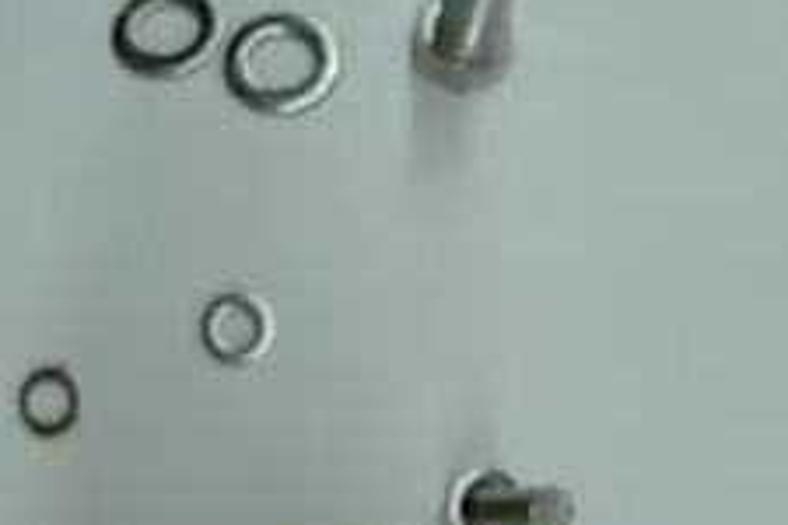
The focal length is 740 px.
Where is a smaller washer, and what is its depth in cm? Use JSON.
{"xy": [236, 327], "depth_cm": 19.6}
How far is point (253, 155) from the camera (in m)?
0.213
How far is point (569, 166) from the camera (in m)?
0.220
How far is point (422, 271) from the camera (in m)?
0.205
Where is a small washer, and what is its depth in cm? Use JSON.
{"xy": [281, 29], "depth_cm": 22.7}
